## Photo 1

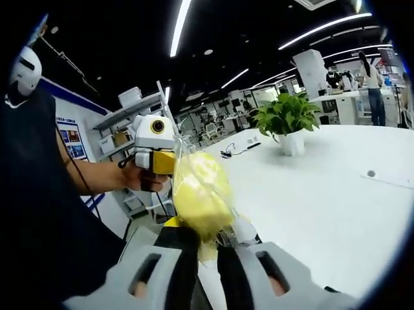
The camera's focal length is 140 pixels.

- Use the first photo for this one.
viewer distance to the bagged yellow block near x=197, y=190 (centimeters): 8.3
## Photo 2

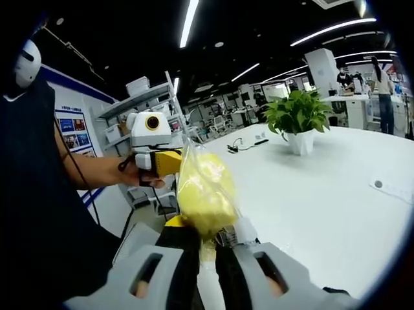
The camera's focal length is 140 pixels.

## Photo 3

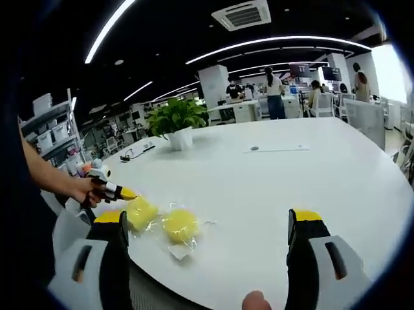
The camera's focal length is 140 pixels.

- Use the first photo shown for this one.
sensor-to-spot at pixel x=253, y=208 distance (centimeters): 41.0
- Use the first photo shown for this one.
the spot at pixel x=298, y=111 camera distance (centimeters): 51.1
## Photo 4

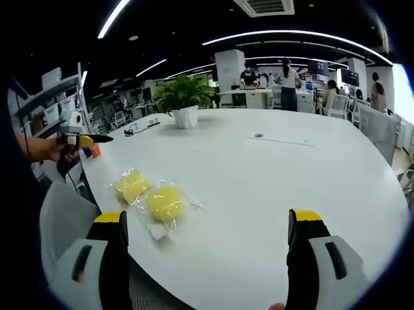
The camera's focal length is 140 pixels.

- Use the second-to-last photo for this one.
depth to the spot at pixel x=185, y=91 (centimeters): 565.8
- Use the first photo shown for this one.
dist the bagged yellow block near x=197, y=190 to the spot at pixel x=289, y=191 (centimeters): 44.4
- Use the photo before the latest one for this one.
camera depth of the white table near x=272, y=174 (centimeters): 38.8
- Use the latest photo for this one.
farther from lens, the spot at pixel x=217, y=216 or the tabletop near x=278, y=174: tabletop near x=278, y=174
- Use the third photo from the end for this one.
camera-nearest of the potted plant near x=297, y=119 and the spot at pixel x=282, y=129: potted plant near x=297, y=119
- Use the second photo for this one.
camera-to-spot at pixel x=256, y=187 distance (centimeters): 50.1
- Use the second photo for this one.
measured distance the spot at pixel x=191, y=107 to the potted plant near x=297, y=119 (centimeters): 553.1
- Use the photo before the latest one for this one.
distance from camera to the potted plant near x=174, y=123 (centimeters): 75.1
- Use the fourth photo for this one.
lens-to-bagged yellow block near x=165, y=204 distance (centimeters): 24.8
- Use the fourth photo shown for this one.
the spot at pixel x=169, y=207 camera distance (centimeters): 24.4
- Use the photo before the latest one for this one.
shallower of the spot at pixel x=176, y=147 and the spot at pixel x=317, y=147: spot at pixel x=317, y=147
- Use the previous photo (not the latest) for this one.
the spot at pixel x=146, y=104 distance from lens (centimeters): 546.0
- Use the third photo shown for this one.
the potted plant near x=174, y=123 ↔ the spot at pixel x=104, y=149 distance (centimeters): 536.8
